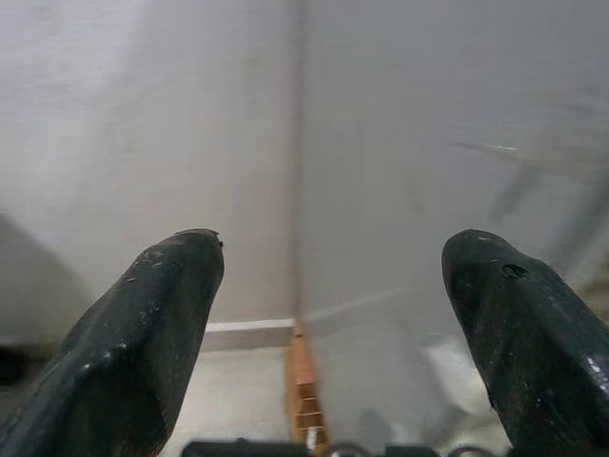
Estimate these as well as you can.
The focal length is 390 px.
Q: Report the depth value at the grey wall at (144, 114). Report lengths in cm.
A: The grey wall at (144, 114) sits about 54.9 cm away.
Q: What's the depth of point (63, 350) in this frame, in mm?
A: Estimated at 58 mm.
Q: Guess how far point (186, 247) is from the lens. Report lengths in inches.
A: Somewhere near 3.2 in.
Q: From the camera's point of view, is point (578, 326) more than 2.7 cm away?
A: yes
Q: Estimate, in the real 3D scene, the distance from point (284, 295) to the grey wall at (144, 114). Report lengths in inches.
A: About 17.8 in.
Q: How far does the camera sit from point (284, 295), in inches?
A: Somewhere near 32.7 in.
